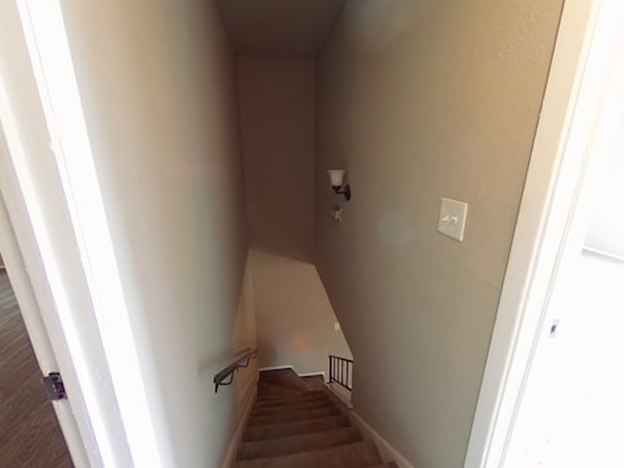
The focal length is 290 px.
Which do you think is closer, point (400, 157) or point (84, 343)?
point (84, 343)

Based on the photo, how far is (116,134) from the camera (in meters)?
0.61

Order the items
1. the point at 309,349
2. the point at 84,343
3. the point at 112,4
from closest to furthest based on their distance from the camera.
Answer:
the point at 84,343
the point at 112,4
the point at 309,349

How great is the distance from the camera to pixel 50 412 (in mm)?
1491

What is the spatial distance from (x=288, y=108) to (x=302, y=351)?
344 cm

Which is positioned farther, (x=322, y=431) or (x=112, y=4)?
(x=322, y=431)

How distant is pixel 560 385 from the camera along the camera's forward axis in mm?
1944

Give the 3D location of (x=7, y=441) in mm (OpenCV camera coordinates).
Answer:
(-1457, 984, 1348)

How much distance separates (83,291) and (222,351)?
131 centimetres

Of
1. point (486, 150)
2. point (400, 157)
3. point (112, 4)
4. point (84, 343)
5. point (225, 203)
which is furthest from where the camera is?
point (225, 203)

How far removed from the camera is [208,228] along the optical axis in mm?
1428

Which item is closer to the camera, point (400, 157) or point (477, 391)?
point (477, 391)

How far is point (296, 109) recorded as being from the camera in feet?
11.0

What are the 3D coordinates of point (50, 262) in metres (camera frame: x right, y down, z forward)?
(-0.44, 0.05, 0.47)

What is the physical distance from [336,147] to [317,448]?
84.2 inches

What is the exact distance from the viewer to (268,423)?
2.42m

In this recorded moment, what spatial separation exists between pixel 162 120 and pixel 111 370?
2.32ft

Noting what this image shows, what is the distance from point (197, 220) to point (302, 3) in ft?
6.09

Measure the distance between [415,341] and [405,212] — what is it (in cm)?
55

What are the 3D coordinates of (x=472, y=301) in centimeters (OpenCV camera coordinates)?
(50, 21, 92)

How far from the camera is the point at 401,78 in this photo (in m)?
1.23

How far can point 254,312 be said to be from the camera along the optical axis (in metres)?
3.99

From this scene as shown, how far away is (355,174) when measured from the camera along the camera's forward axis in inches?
76.4
